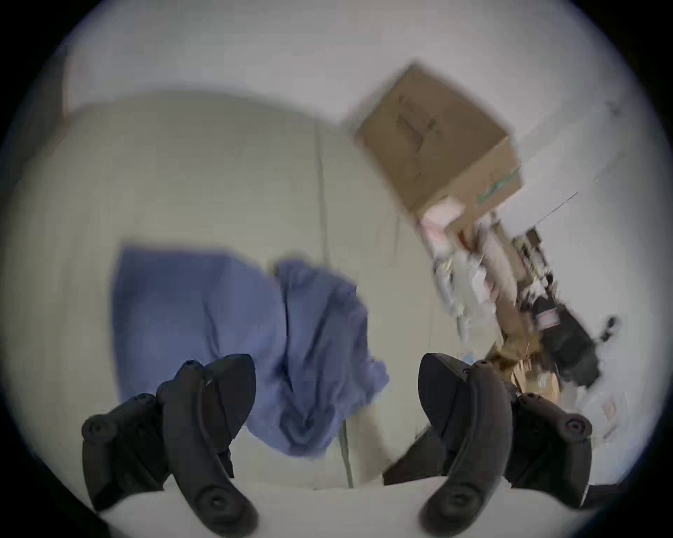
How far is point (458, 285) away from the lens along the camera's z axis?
2.225 ft

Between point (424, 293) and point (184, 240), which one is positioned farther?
point (424, 293)

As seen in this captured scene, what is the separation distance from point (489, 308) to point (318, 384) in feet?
2.683

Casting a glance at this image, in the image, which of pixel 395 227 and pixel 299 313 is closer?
pixel 299 313

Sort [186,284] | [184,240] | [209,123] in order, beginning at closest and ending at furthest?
[186,284] < [184,240] < [209,123]

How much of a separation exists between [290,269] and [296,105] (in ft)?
2.678

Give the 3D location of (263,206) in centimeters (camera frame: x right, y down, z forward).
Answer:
(-14.3, -12.5, 36.1)

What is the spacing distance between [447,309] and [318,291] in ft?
1.595

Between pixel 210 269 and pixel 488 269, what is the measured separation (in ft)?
3.842

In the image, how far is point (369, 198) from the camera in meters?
0.597

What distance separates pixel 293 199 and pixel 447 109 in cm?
68.1

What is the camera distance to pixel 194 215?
27.4 cm

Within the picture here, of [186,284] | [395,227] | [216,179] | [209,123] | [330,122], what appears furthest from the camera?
[330,122]

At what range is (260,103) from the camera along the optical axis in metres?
0.546

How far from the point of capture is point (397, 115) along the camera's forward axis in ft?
2.262

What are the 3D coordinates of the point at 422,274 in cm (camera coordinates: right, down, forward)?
(26.3, 1.5, 57.6)

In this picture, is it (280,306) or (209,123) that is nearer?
(280,306)

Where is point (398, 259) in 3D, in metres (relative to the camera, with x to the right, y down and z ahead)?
(0.168, -0.028, 0.531)

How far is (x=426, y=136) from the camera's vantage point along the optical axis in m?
0.601

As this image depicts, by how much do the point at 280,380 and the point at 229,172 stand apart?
0.400 metres

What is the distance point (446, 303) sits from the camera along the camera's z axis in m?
0.588

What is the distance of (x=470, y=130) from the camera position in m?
0.461

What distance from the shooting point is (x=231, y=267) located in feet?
0.848
